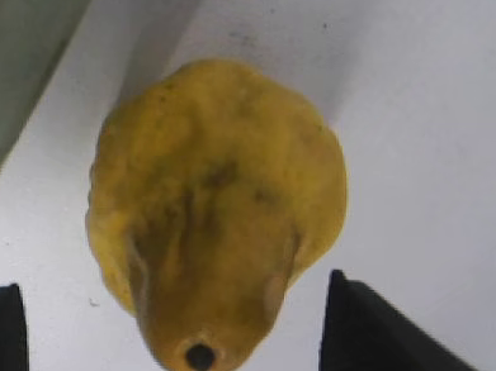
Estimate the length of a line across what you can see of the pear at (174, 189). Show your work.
True size: about 6.5 cm
Endpoints: (99, 136), (298, 278)
Size in the image = sqrt((298 - 99)^2 + (278 - 136)^2) = 244 px
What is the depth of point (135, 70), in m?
0.187
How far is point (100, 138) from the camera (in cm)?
17.2
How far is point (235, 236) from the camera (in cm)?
12.8
